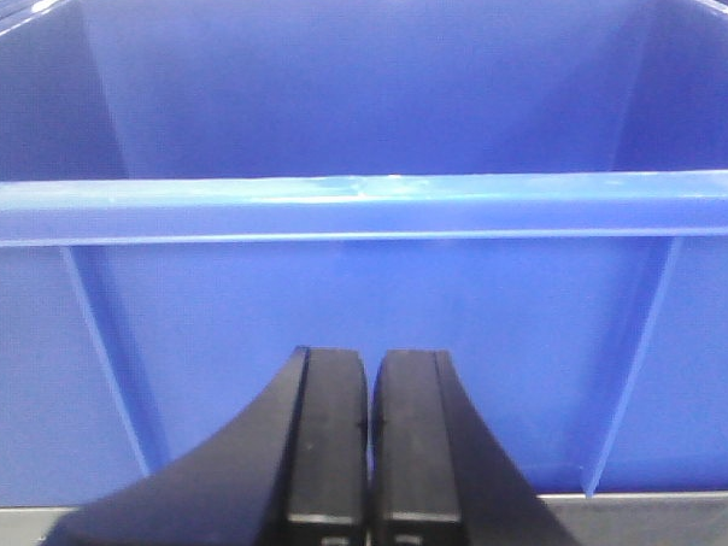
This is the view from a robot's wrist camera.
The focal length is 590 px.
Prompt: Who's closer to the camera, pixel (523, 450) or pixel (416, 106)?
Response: Pixel (523, 450).

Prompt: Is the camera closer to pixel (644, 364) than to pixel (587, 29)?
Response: Yes.

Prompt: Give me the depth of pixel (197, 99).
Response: 47.4 cm.

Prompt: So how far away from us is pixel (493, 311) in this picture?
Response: 22.3 cm.

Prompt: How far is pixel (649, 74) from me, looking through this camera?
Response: 46.2 cm.

